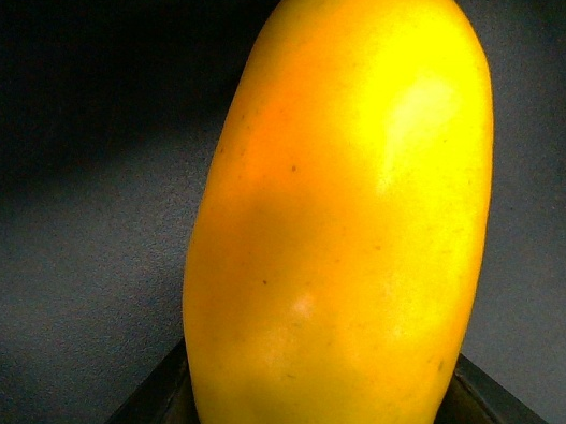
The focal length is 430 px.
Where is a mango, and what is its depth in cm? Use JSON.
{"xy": [336, 245], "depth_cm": 6.2}
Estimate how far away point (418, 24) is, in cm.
6.4
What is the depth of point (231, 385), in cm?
7.0
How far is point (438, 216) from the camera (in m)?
0.064
